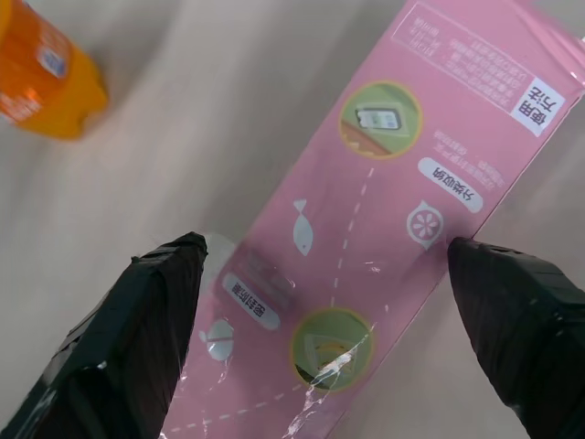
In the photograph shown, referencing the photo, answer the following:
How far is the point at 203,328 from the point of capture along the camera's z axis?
0.101 metres

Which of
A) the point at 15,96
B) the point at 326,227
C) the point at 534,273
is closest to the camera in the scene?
the point at 534,273

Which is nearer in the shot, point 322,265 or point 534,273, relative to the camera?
point 534,273

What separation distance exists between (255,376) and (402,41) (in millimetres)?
104

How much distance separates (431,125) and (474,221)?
29 millimetres

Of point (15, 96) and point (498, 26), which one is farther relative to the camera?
point (15, 96)

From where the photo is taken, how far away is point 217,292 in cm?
10.4

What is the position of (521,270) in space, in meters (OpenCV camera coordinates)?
(0.047, 0.010, 0.072)

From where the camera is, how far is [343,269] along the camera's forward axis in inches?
3.85

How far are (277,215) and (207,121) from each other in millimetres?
94

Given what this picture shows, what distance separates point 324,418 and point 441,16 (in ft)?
0.392

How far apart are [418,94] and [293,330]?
74 mm

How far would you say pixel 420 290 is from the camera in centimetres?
10.0

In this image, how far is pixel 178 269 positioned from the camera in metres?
0.081

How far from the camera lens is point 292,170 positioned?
0.102m

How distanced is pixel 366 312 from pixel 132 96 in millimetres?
172

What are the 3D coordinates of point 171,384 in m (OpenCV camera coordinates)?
(-0.024, 0.034, 0.074)

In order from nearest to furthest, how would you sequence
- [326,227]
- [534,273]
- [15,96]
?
[534,273], [326,227], [15,96]

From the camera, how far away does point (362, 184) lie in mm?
99

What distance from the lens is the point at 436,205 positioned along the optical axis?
3.87 inches

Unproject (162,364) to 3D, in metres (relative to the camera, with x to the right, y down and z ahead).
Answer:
(-0.025, 0.028, 0.069)

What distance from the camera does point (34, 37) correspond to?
160mm

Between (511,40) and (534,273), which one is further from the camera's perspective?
(511,40)
